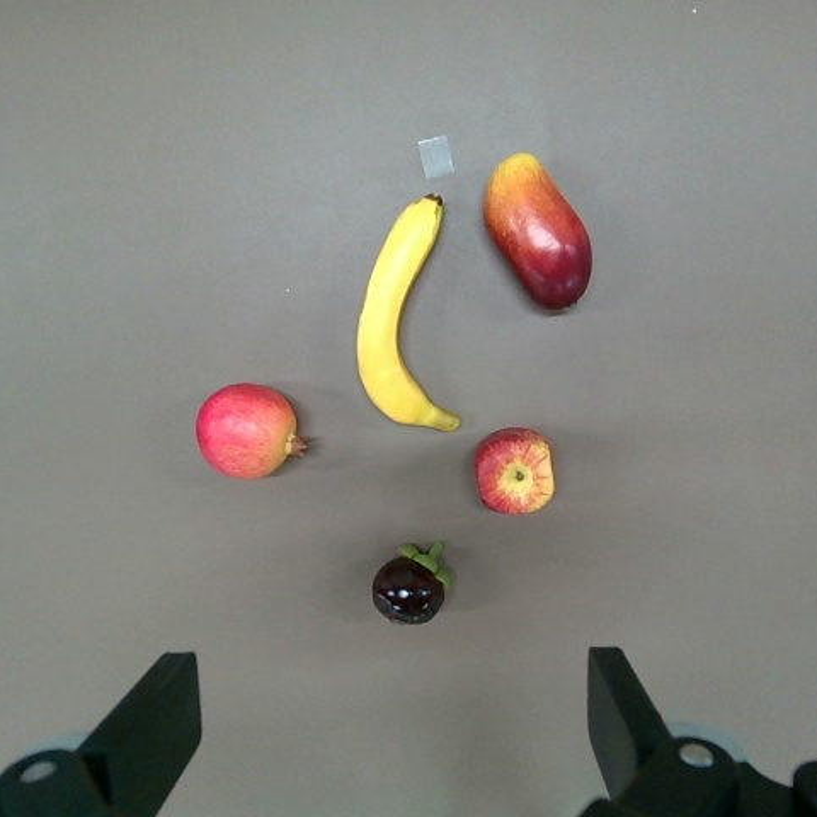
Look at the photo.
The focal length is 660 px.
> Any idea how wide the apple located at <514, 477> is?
2.3 inches
